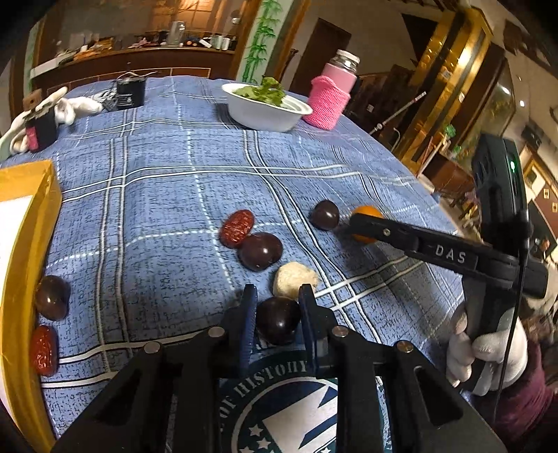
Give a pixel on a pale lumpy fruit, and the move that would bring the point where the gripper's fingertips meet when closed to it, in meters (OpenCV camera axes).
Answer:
(296,278), offset (0.012, -0.007, 0.006)

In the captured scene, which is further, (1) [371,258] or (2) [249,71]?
(2) [249,71]

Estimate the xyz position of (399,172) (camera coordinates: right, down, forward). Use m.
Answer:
(0.262, -0.135, 0.397)

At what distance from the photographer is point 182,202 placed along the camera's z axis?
163mm

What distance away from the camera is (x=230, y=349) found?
0.071m

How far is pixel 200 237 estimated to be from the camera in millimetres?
148

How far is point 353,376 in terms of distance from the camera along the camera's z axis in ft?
0.174

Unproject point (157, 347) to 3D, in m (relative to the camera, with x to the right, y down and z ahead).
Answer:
(-0.045, 0.043, 0.064)

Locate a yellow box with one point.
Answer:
[33,251]

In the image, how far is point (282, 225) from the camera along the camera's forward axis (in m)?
0.185

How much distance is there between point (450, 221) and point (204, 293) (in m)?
0.460

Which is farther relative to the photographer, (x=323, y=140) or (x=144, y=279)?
(x=323, y=140)

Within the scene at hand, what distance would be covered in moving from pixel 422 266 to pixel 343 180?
0.154 meters

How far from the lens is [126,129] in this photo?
0.207m

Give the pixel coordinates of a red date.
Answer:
(44, 348)

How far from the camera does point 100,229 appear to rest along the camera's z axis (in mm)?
120

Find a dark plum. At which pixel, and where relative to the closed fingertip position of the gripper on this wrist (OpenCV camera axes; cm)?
[278, 325], offset (0.0, 1.4, -2.3)

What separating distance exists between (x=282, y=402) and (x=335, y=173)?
0.274m

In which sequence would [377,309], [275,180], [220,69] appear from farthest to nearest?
1. [220,69]
2. [275,180]
3. [377,309]

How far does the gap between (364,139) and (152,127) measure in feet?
1.501

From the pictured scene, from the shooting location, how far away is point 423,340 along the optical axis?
14.4cm
